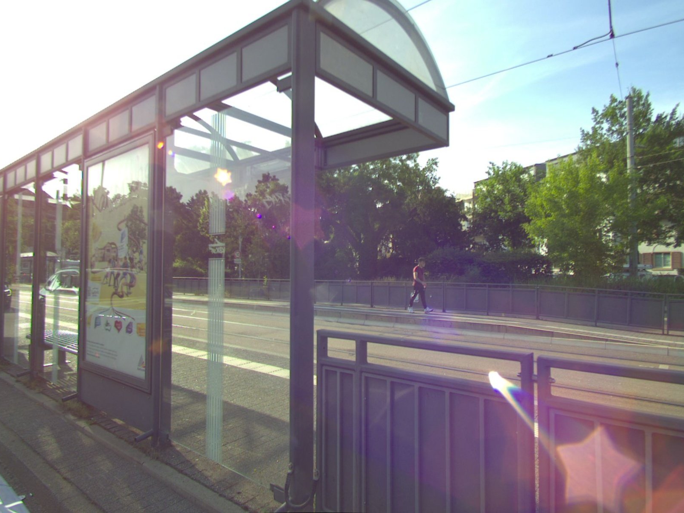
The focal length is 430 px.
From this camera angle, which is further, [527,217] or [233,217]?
[527,217]

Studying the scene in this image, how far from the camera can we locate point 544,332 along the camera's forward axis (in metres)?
9.80

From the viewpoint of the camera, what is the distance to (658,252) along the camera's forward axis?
4438cm

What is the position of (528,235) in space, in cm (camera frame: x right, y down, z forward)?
(1241, -137, 2936)

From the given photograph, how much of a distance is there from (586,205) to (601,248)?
2127mm

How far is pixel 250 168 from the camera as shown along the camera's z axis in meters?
4.89

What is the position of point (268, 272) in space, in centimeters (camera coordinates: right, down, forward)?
(-530, 113, 3034)

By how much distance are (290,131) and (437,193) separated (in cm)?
3842

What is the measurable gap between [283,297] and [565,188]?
50.8ft

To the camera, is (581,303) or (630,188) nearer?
(581,303)

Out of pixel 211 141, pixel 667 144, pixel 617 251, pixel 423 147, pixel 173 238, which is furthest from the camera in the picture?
pixel 667 144

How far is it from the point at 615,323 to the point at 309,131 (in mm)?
11941

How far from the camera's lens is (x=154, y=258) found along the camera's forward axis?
2873 millimetres

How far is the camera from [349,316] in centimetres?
1306

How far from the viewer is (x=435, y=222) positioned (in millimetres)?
32198

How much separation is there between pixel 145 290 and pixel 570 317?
39.1 ft

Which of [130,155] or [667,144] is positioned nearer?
[130,155]

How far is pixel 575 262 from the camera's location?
2172 centimetres

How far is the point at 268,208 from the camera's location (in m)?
30.6

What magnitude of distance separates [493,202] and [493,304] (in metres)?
19.7

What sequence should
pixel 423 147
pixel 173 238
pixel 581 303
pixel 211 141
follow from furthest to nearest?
pixel 581 303
pixel 423 147
pixel 173 238
pixel 211 141

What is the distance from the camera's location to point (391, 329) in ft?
39.0

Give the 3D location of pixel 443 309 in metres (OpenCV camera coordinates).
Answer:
(3.33, 1.70, 14.27)
